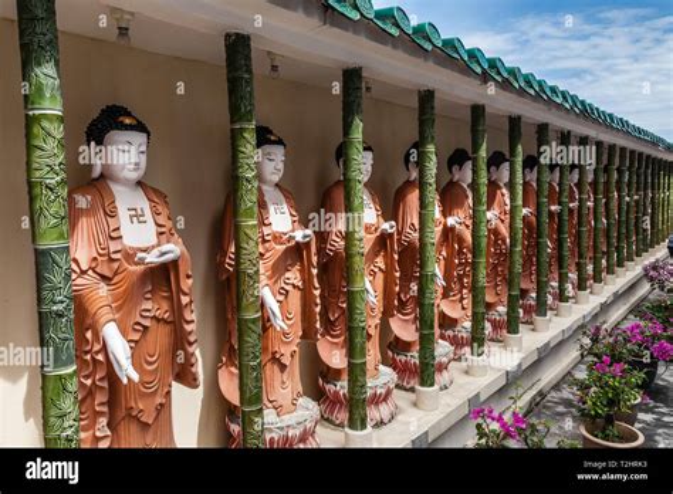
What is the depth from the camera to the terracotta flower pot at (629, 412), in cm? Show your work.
Edges: (640, 397), (630, 425)
Real span across the line of sight: about 32.5 cm
Span in pixels = sqrt((640 - 630)^2 + (425 - 397)^2) = 30 px
Focal length: about 540 px
Depth = focal length * real span / span in pixels = 540 * 32.5 / 30 = 585.0 cm
